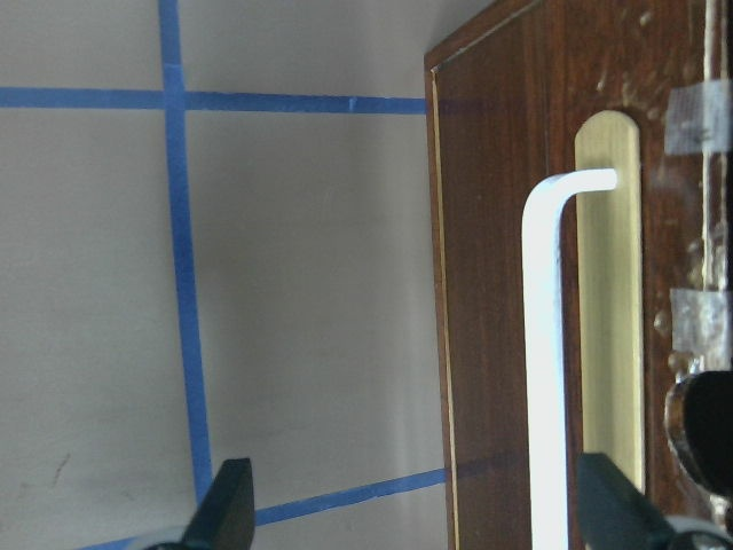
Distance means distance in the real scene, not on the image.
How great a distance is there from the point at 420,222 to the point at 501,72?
10.8 centimetres

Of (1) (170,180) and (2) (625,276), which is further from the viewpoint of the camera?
(1) (170,180)

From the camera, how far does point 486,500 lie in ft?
1.008

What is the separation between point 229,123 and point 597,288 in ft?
0.689

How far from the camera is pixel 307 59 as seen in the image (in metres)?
0.308

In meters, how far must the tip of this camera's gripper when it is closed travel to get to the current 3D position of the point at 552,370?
0.063

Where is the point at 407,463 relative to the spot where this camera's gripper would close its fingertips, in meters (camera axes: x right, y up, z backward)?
(0.012, -0.063, -0.184)

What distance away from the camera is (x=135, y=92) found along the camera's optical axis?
280 mm

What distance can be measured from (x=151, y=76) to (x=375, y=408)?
0.230m

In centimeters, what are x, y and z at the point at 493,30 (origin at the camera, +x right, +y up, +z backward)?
(6.0, 12.0, -25.8)

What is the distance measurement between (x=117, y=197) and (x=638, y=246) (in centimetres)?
24.7

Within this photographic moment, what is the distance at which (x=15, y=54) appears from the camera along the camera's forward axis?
261 millimetres

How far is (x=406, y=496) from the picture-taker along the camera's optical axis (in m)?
0.346

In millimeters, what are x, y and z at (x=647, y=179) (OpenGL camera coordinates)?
(93, 33, -178)

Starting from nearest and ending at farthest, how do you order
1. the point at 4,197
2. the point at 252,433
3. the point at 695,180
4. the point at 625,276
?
the point at 695,180 → the point at 625,276 → the point at 4,197 → the point at 252,433

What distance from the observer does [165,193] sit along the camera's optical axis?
28.7cm

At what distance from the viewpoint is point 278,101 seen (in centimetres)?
30.4

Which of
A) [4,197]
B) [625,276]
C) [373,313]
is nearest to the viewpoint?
[625,276]

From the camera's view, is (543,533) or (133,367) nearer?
(543,533)

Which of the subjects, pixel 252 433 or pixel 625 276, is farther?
pixel 252 433

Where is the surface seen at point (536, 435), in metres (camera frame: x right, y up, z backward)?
(0.060, -0.057, -0.191)

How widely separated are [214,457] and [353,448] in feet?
0.273

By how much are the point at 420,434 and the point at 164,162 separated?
22.7cm

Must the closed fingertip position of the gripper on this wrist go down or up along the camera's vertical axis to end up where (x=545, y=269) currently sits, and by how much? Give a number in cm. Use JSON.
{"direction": "up", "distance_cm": 6.0}

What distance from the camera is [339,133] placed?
1.039 feet

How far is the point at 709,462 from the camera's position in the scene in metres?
0.166

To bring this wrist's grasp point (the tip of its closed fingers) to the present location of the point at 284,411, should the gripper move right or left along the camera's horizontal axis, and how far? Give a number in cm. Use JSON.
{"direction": "left", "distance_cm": 6.3}
